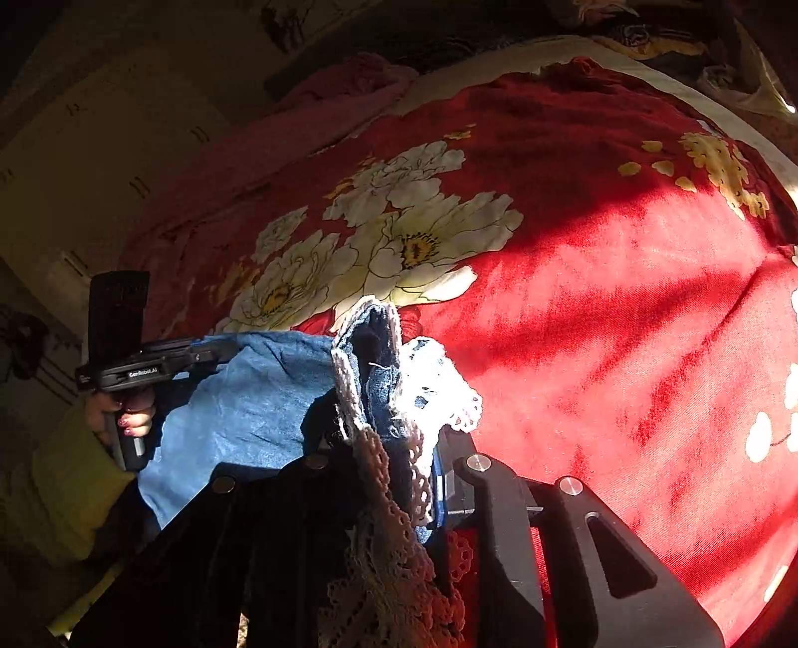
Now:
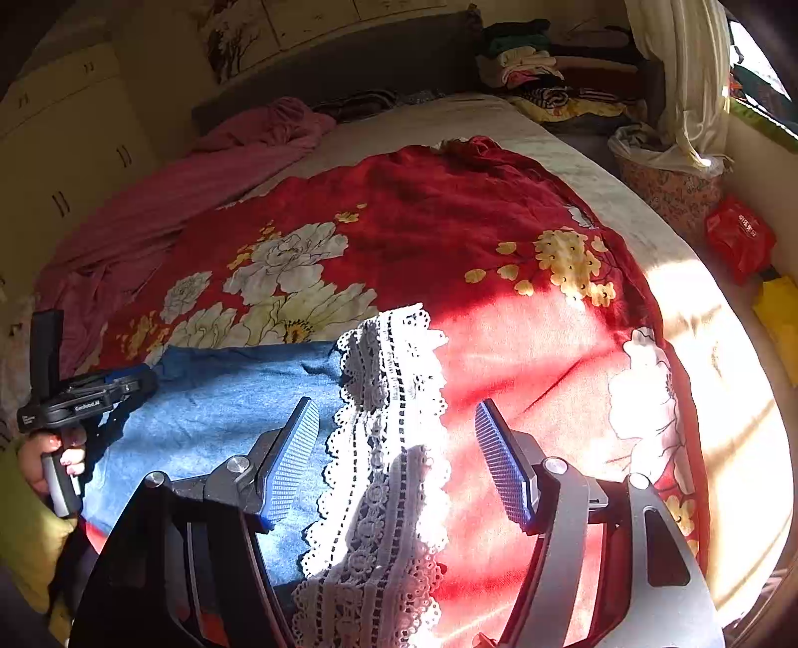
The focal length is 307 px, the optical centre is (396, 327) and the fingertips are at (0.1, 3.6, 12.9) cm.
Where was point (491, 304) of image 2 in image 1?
[659, 196]
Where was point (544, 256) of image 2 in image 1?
[696, 154]
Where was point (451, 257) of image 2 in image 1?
[592, 155]
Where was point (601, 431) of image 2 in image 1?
[795, 355]
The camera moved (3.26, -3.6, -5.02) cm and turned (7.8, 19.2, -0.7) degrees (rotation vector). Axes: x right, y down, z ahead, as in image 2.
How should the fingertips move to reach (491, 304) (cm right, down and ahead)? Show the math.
Match in image 1: (659, 196)
Lens distortion: too large to triangulate
Estimated depth ≈ 21.5 cm
Right of the camera ≈ 6.9 cm
Down from the camera ≈ -1.7 cm
Offset = (right, down, depth) - fingertips = (6.9, -1.7, 21.5) - (0.1, 3.6, 12.9) = (6.8, -5.3, 8.6) cm
Between the fingers? no
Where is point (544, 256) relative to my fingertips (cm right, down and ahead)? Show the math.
Match in image 1: (696, 154)
Lens distortion: too large to triangulate
Estimated depth ≈ 22.5 cm
Right of the camera ≈ 12.1 cm
Down from the camera ≈ -5.7 cm
Offset = (right, down, depth) - fingertips = (12.1, -5.7, 22.5) - (0.1, 3.6, 12.9) = (12.0, -9.3, 9.6) cm
Between the fingers? no
